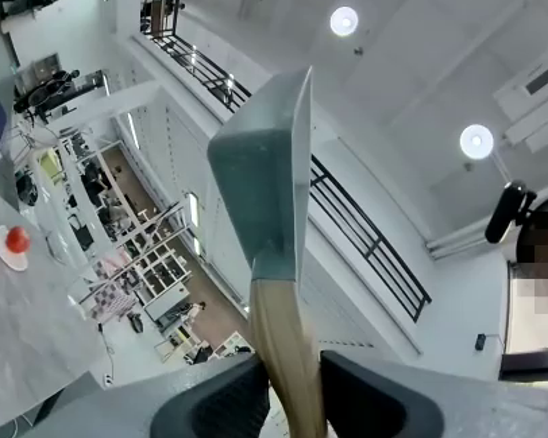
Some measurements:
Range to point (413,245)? I'd say 326.0 cm.
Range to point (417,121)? I'd say 331.0 cm.
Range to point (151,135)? I'd say 467.1 cm.
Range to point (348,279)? I'd say 217.4 cm.
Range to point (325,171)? I'd say 302.2 cm.
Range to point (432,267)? I'd say 314.7 cm.
